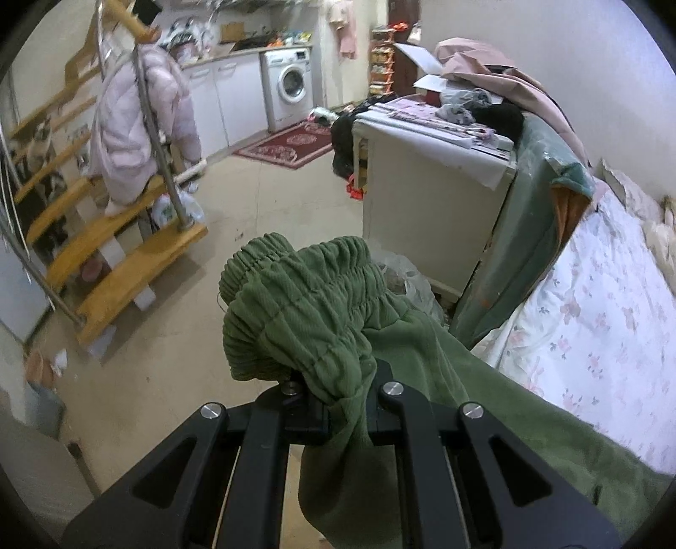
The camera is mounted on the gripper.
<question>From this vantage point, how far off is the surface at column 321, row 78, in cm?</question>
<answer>about 207.4 centimetres</answer>
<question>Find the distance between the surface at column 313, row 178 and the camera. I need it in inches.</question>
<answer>about 59.0 inches</answer>
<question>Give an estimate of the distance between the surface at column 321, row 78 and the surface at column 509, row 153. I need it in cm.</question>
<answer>about 241.7 centimetres</answer>
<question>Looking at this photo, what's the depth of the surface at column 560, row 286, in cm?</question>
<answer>about 32.3 centimetres</answer>
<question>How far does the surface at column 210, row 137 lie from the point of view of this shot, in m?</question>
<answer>about 1.607 metres</answer>
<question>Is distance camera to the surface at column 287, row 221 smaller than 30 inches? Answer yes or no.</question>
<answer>no</answer>
